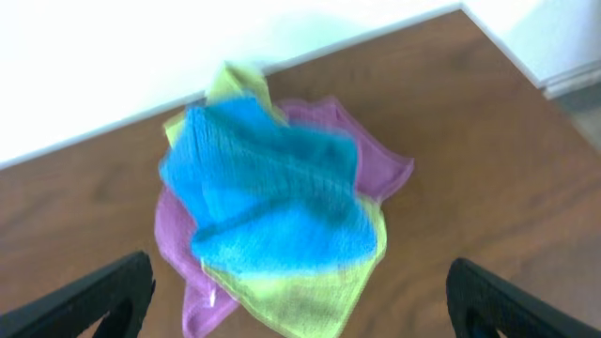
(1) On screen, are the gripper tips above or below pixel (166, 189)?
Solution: below
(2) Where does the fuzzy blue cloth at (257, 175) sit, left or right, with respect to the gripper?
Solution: left
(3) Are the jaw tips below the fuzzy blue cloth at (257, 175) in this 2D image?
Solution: yes
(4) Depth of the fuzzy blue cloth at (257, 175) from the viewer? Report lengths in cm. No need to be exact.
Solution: about 22cm
